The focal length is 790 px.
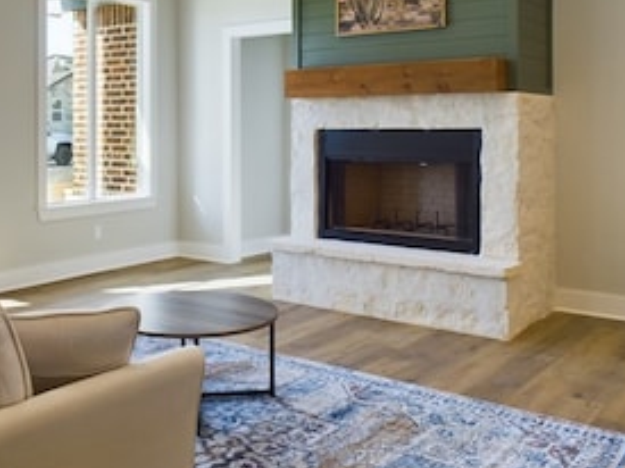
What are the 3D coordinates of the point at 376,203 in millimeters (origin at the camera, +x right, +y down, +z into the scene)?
(411, -218, 5451)

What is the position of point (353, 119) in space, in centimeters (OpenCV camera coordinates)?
(25, -75, 515)

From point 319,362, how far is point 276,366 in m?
0.25

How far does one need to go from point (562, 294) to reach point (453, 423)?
2276 millimetres

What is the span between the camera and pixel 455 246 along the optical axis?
4.92 metres

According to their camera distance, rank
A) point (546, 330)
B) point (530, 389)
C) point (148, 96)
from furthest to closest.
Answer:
point (148, 96), point (546, 330), point (530, 389)

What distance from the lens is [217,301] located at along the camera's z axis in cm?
366

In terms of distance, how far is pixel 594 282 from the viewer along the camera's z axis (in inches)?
208

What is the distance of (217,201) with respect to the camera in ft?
22.7

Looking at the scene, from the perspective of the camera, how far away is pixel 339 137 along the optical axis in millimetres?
5264

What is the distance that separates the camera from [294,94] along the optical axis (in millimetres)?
5242

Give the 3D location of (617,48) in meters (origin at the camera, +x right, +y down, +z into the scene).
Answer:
(1.82, -1.14, 5.02)

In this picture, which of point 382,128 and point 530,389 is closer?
point 530,389

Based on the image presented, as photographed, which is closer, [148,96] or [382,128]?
[382,128]

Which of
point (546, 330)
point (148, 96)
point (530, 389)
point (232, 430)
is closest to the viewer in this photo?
point (232, 430)

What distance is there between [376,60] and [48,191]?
2.74m

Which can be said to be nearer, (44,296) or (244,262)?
(44,296)

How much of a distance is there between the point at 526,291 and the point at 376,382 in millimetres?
1448

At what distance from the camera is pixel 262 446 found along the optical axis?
9.93ft

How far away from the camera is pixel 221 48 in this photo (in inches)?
262

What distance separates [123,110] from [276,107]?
1543 millimetres

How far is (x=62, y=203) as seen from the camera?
6.07 m

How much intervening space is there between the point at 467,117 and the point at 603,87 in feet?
3.13
